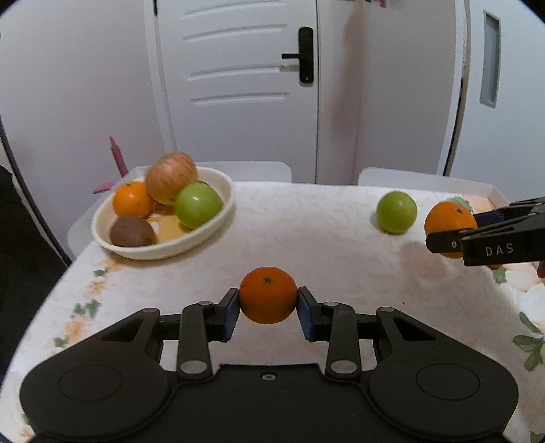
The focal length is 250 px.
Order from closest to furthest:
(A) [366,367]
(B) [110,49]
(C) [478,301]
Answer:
(A) [366,367] < (C) [478,301] < (B) [110,49]

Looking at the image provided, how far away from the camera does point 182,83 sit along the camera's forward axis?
1.038 m

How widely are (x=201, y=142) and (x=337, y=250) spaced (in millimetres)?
1173

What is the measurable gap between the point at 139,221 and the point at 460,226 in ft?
1.059

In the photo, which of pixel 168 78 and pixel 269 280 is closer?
pixel 269 280

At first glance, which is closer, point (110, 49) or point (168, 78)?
point (110, 49)

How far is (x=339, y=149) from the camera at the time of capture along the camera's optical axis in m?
1.179

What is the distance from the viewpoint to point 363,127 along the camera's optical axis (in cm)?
95.7

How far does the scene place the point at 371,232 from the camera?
11.54 inches

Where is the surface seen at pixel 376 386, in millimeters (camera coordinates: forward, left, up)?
(51, -26, -37)

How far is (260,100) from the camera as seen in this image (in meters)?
1.071

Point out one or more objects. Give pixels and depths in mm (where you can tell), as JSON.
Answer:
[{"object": "small orange mandarin", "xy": [268, 295], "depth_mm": 129}, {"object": "kiwi", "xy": [133, 231], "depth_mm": 249}, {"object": "loose green apple", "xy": [395, 212], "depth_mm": 269}, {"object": "cream bowl", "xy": [226, 213]}, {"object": "pale floral cloth", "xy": [307, 231], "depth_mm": 300}, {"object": "white door", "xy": [238, 85], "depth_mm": 1034}]

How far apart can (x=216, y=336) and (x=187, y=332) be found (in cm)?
2.6

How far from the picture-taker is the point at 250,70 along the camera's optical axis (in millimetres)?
980

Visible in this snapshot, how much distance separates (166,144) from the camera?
4.085 feet

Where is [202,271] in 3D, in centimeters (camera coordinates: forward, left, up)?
(25.6, 6.9, -3.7)

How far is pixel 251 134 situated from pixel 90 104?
0.771 metres

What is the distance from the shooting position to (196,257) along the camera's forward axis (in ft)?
0.892
